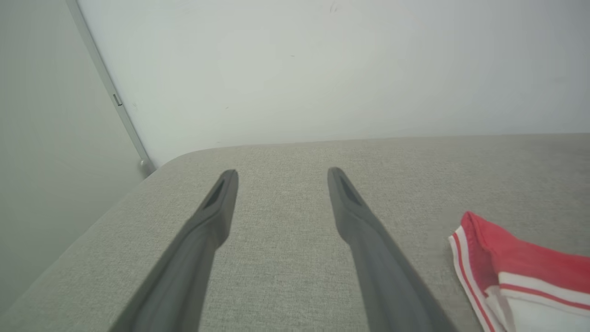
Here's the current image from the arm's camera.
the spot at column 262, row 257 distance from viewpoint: 23.5 cm
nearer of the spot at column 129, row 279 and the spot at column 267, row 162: The spot at column 129, row 279
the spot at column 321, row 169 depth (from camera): 36.6 cm
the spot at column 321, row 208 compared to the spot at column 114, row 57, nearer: The spot at column 321, row 208
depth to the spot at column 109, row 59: 65.0 cm
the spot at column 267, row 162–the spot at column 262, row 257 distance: 20.6 cm
